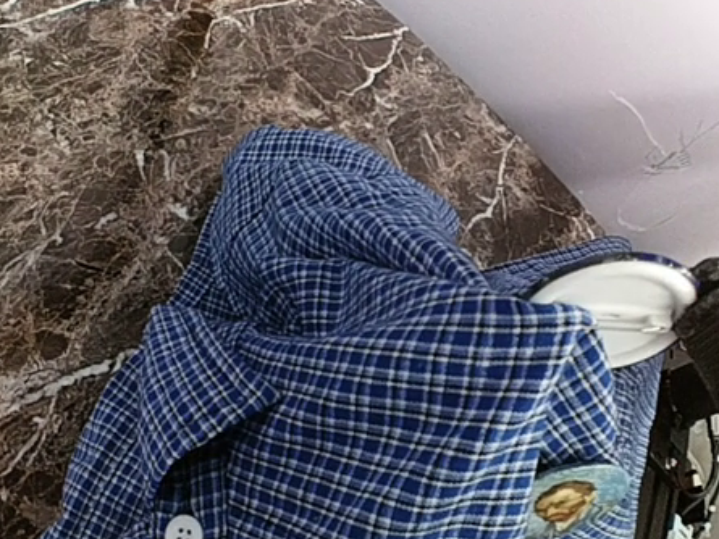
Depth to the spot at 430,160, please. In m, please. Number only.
0.481
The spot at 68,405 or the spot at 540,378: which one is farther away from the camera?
spot at 68,405
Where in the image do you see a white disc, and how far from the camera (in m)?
618,300, 0.106 m
